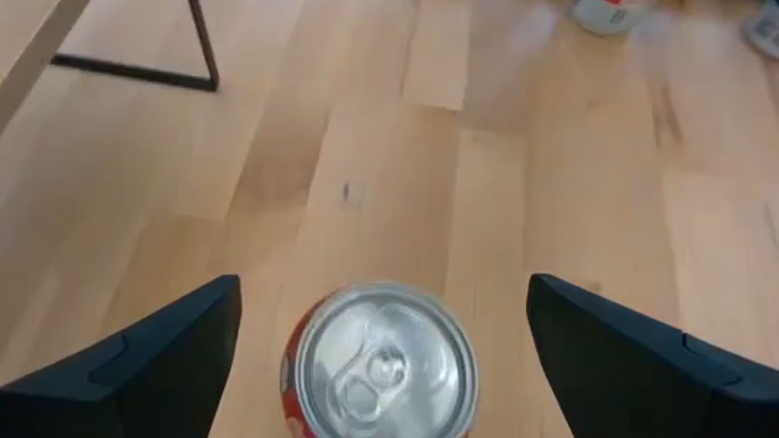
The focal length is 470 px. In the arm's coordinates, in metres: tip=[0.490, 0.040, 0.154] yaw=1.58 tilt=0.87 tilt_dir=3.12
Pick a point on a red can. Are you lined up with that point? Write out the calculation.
Red can: pixel (377, 372)
Where the gripper would land if it went straight down: (364, 335)
Offset right in the picture: about 0.004 m
Offset up in the picture: about -0.011 m
Picture right, in the arm's axes = (cos(yaw), sin(yaw)) = (cos(1.58), sin(1.58)) = (-0.009, 1.000)
Picture up, in the arm's axes = (-sin(yaw), cos(yaw)) = (-1.000, -0.009)
Move = offset right * picture right + offset up * picture up = 0.004 * (-0.009, 1.000) + (-0.011) * (-1.000, -0.009) = (0.011, 0.004) m
Target = tip + move = (0.490, 0.040) + (0.011, 0.004) = (0.501, 0.044) m
Length of the move = sqrt(0.011^2 + 0.004^2) = 0.012 m
Lined up (within 0.02 m)? 0.012 < 0.02, so yes
